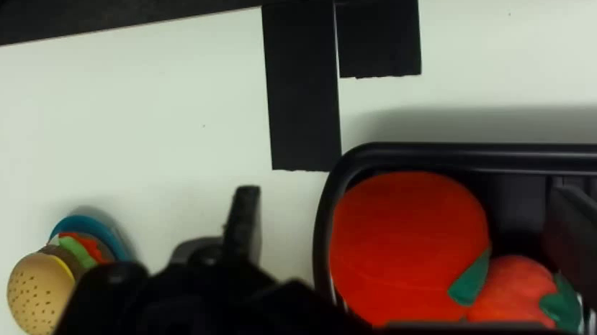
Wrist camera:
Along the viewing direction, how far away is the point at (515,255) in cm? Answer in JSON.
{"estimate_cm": 28.0}

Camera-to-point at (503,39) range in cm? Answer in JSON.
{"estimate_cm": 27.8}

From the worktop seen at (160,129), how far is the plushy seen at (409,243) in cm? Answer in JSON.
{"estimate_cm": 20.9}

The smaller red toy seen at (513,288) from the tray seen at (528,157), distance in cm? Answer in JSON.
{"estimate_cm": 6.8}

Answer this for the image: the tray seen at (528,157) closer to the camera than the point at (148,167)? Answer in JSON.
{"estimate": true}

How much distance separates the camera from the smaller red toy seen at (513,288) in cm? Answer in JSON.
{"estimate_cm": 26.7}

